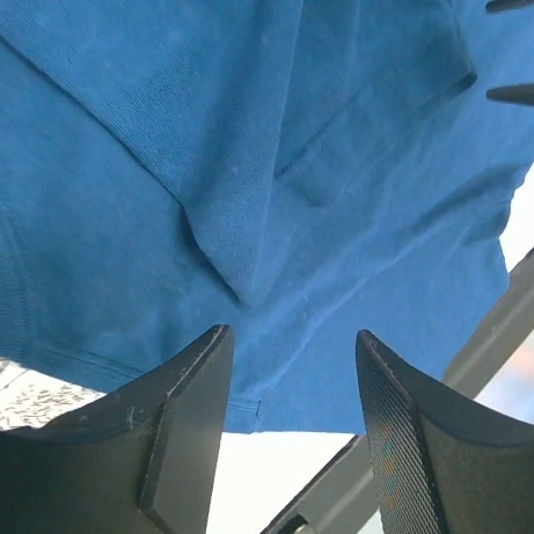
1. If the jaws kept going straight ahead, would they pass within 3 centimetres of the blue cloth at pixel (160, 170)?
No.
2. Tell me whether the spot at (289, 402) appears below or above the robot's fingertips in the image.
Below.
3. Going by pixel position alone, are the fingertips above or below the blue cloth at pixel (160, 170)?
Below.
